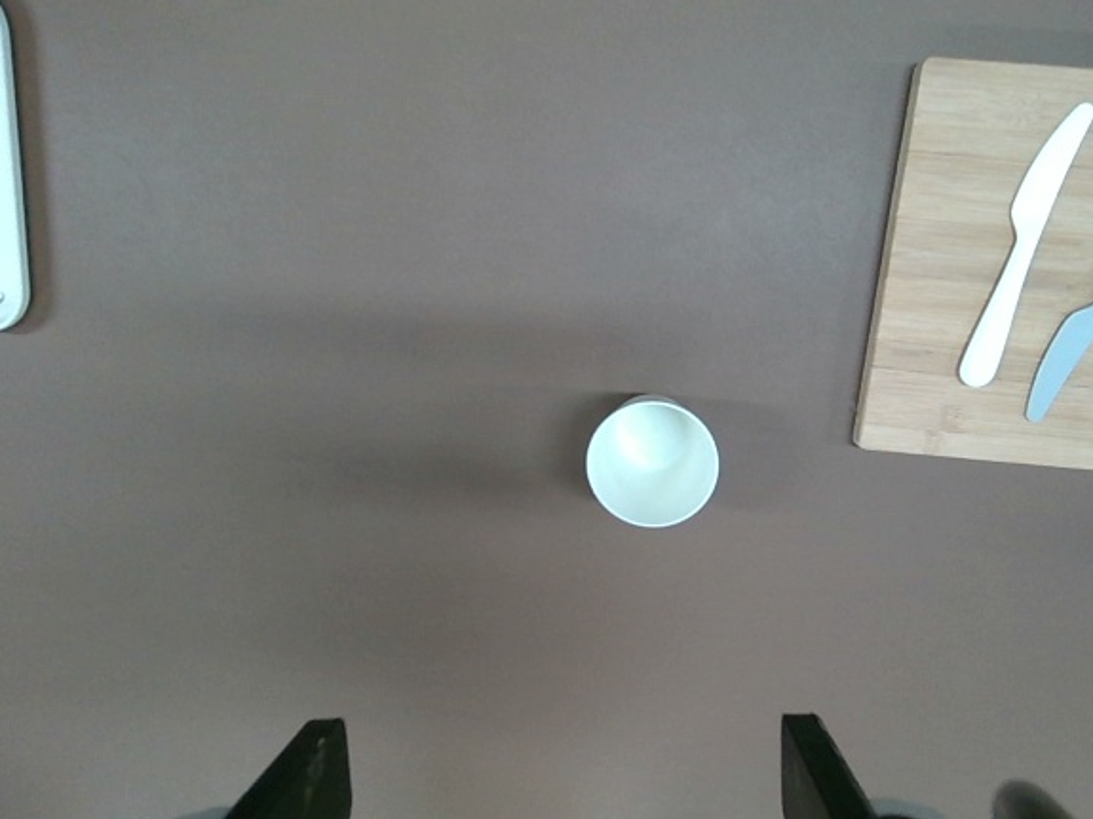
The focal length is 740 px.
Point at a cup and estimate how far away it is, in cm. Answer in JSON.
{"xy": [652, 455], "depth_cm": 49.4}
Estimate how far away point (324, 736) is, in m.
0.138
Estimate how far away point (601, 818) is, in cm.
59.0
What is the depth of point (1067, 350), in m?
0.467
